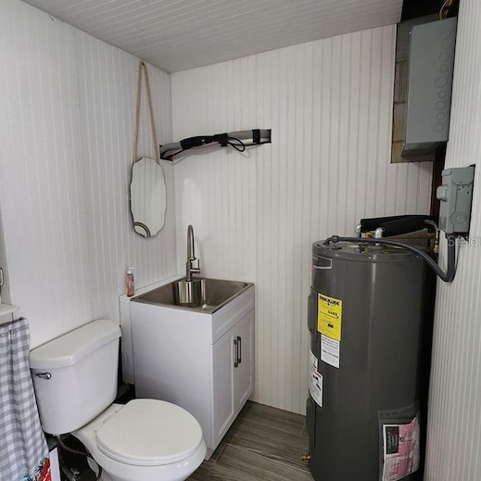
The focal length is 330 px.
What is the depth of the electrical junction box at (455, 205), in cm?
103.5
